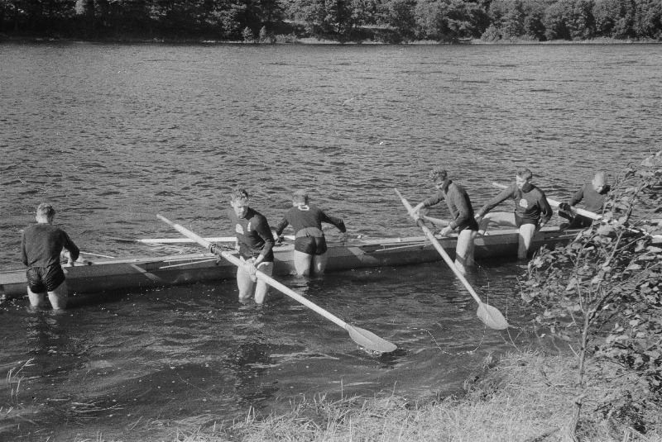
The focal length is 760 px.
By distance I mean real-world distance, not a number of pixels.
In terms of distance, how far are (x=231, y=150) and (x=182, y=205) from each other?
9.53m

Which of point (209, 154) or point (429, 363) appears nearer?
point (429, 363)

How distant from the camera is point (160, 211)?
861 inches

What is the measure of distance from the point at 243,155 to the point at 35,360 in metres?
19.7

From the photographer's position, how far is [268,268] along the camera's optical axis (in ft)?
46.2

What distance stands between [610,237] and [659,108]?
40562mm

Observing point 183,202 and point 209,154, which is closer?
point 183,202

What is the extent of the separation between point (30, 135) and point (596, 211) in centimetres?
2490

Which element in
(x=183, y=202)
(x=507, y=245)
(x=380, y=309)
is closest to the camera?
(x=380, y=309)

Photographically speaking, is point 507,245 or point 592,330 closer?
point 592,330

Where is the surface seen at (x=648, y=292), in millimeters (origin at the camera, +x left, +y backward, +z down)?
(-3081, -7410, 691)

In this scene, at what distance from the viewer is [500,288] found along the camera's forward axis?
1594 cm

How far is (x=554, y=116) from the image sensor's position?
4141 cm

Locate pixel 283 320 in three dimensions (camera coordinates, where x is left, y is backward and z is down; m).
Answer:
(0.86, -13.86, 1.80)

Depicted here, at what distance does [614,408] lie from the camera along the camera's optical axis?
8289mm

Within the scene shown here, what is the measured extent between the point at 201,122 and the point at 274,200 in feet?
53.1

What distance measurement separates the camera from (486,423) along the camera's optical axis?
9.03 metres

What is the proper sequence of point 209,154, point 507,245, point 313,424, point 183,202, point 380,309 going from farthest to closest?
point 209,154 > point 183,202 > point 507,245 > point 380,309 > point 313,424

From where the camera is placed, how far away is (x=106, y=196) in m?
23.4

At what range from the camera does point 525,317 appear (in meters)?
14.1

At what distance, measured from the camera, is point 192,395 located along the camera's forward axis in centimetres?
1096

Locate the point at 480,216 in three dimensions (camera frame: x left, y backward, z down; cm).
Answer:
(-332, -1697, -9)

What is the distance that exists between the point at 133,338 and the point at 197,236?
2303mm
